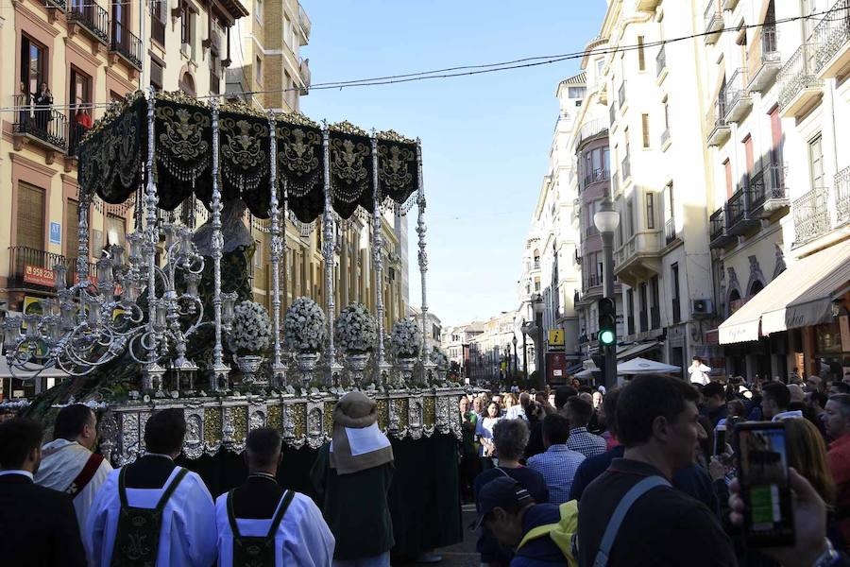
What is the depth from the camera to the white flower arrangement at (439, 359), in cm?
1144.5
